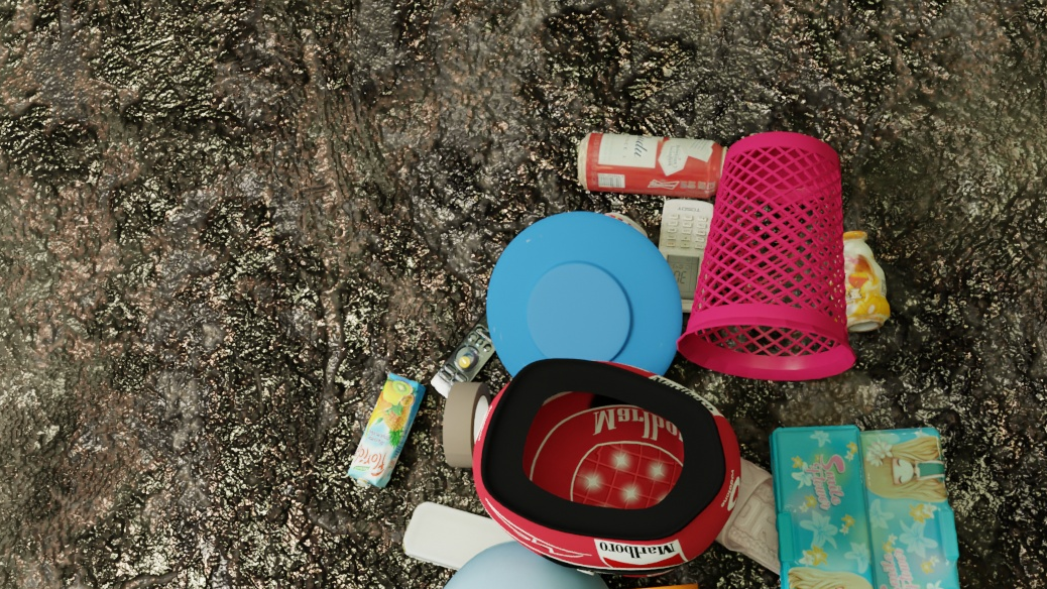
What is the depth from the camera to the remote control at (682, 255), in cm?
107.2
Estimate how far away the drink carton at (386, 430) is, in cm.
104.3
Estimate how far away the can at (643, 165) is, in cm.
107.9
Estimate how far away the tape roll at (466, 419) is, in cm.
101.0
